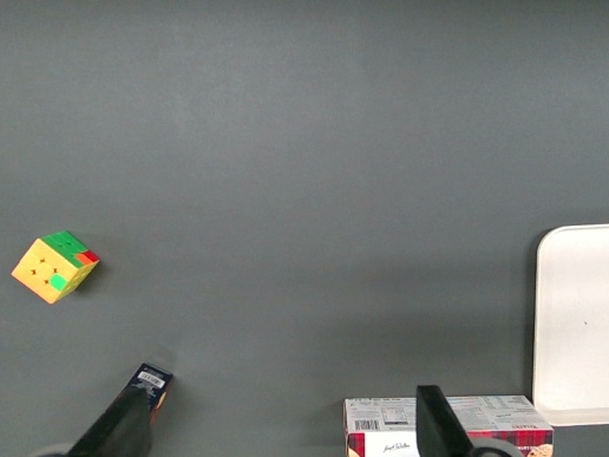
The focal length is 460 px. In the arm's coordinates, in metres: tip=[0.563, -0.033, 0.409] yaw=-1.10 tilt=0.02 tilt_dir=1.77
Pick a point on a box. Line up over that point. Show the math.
Box: at (381, 424)
Spot straight below the gripper: (308, 231)
Offset right in the picture ≈ 0.086 m
Offset up in the picture ≈ -0.224 m
Picture right, in the arm's axes = (cos(yaw), sin(yaw)) = (cos(-1.10), sin(-1.10)) = (0.454, -0.891)
Picture up, in the arm's axes = (-sin(yaw), cos(yaw)) = (0.891, 0.454)
Move = offset right × picture right + offset up × picture up = 0.086 × (0.454, -0.891) + (-0.224) × (0.891, 0.454) = (-0.161, -0.178) m
Target = tip + move = (0.563, -0.033) + (-0.161, -0.178) = (0.402, -0.211) m
Distance to move = √((-0.161)² + (-0.178)²) = 0.240 m
Lined up before the move (within 0.02 m)? 0.240 ≥ 0.02, so no
